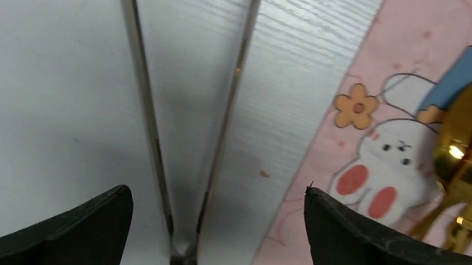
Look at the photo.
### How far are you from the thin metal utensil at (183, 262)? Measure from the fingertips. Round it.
The fingertips are 3 inches from the thin metal utensil at (183, 262).

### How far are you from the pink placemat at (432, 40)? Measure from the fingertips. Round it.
The fingertips are 6 inches from the pink placemat at (432, 40).

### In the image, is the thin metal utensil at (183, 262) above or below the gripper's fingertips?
The thin metal utensil at (183, 262) appears below the gripper's fingertips in the image.

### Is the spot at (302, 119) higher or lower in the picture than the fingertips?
The spot at (302, 119) is higher in the picture.

